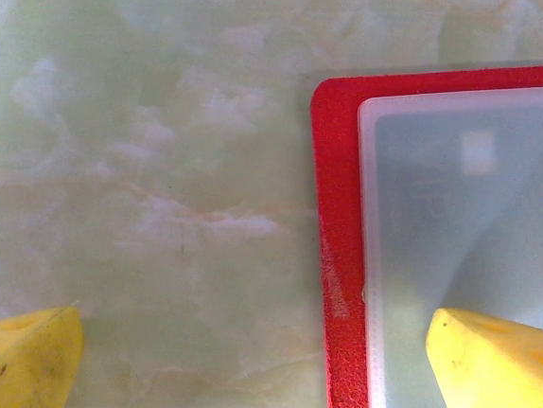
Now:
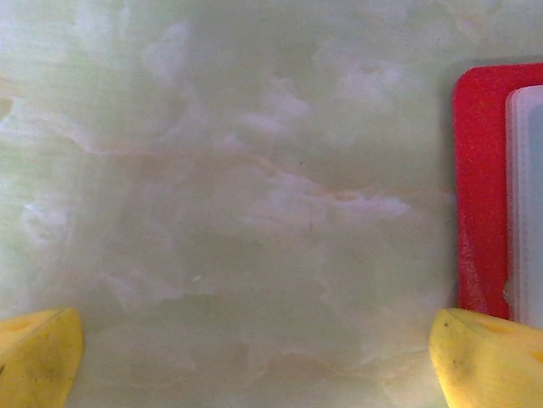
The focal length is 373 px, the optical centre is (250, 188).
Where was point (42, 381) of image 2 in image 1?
on the gripper
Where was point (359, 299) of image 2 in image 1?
[233, 315]
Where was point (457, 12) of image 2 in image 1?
[311, 38]
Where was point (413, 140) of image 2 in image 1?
[276, 160]
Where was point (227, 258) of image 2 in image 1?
[104, 282]
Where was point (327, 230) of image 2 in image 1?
[199, 250]
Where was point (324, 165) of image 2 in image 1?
[191, 188]
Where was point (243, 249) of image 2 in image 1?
[119, 272]
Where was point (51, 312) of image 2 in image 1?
on the gripper
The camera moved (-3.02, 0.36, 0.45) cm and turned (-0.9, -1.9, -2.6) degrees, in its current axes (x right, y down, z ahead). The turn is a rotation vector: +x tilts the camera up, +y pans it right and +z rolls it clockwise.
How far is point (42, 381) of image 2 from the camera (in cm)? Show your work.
In image 1: it moves with the camera, so can't triangulate
Depth ≈ 7.8 cm
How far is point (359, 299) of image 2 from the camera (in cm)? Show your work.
In image 1: (233, 315)
Lens distortion: small
With the camera's turn undone = (233, 315) rotated by (0.9, 1.9, 2.6) degrees = (240, 308)
Disparity in x = 240 - 359 = -119 px
Pixels from centre = 240 - 250 = -10 px
Depth = (focal length · move right - pixels from centre · move ahead) / disparity = (373 · (-3.02) - (-10) · 0.45) / (-119) = (-1126.46 - (-4.5)) / (-119) = -1121.96 / (-119) = 9.4 cm
